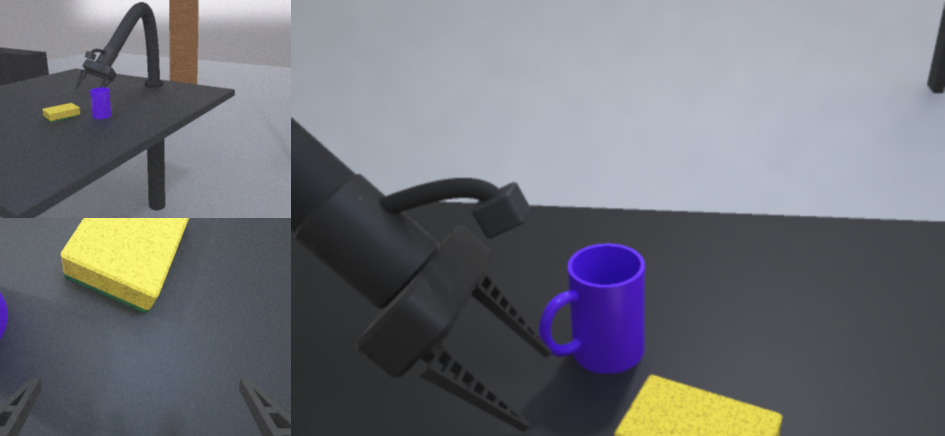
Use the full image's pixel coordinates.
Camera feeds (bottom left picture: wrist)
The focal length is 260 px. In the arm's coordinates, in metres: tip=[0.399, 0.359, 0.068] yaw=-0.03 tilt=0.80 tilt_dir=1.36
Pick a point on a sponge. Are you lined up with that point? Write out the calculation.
Sponge: pixel (129, 236)
Where the gripper would land, going straight down: (123, 392)
Error right in the picture ~ -0.003 m
Error up in the picture ~ 0.102 m
Picture right, in the arm's axes = (cos(yaw), sin(yaw)) = (cos(-0.03), sin(-0.03)) = (1.000, -0.030)
Picture up, in the arm's axes = (-sin(yaw), cos(yaw)) = (0.030, 1.000)
Move = error right * picture right + error up * picture up = -0.003 * (1.000, -0.030) + 0.102 * (0.030, 1.000) = (0.000, 0.102) m
New position = tip + move = (0.399, 0.359) + (0.000, 0.102) = (0.399, 0.461) m
Distance to move = sqrt(0.000**2 + 0.102**2) = 0.102 m
Lined up (within 0.02 m)? 0.102 >= 0.02, so no
